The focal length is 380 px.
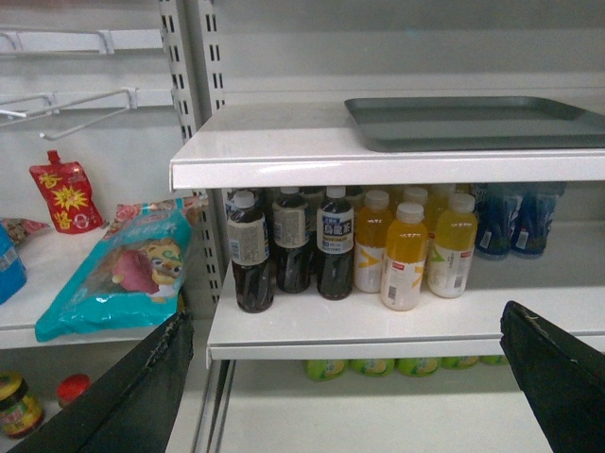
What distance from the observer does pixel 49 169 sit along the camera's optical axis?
741 mm

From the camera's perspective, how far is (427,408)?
0.77 meters

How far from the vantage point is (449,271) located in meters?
0.65

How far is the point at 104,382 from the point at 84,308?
55.3 cm

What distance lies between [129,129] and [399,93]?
537 millimetres

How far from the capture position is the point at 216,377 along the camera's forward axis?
86.4 centimetres

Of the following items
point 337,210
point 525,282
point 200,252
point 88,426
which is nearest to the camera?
point 88,426

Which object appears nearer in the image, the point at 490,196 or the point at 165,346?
the point at 165,346

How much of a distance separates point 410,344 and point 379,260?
0.15 metres

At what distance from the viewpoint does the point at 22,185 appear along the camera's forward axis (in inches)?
31.39

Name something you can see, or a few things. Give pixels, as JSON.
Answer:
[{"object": "silver tray", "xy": [477, 124]}]

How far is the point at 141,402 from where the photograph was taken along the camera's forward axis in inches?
2.99

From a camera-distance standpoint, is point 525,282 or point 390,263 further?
point 525,282

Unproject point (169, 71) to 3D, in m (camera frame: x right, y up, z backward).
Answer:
(-0.260, 0.304, -0.711)

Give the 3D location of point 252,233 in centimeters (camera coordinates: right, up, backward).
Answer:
(-8.6, 0.0, -58.4)

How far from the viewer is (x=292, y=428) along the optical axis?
2.449 feet

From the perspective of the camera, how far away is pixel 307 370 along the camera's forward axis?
834 mm

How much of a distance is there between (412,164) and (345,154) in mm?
80
